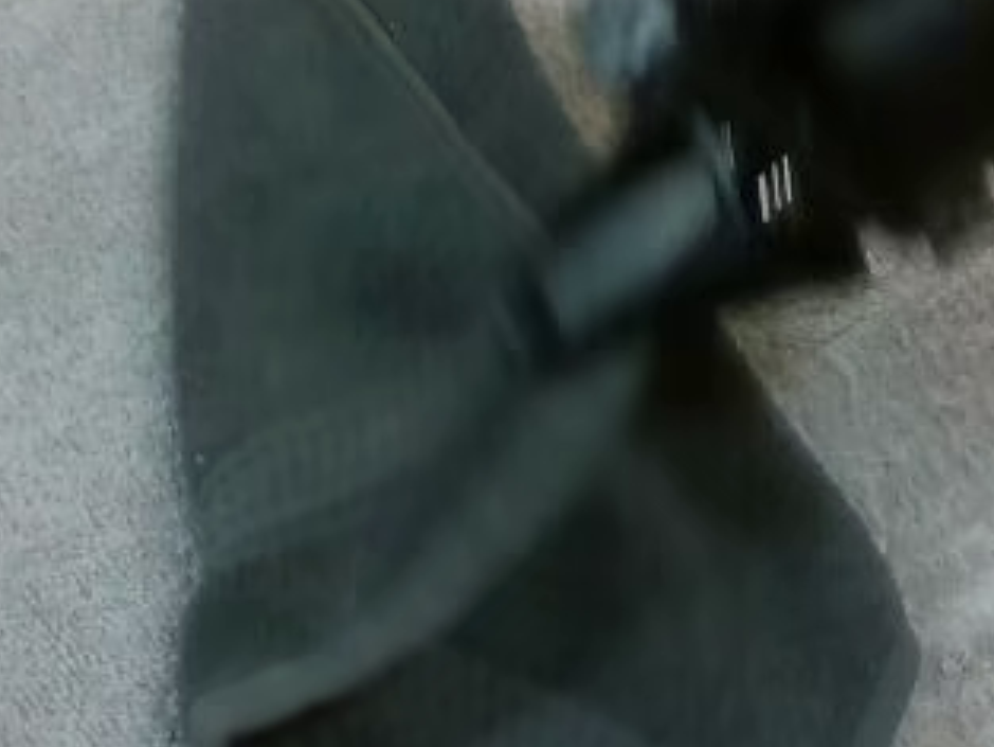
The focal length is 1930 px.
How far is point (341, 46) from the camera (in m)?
0.489
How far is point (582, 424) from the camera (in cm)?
44.9
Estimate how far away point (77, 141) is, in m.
0.472
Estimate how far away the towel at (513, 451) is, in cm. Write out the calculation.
Actual span ≈ 14.4 cm
Endpoints: (184, 458), (800, 446)
Span in the image = √((800 − 184)² + (458 − 446)²) = 616 px
Distance from the camera = focal length × actual span / span in the image = 1930 × 14.4 / 616 = 45.1 cm
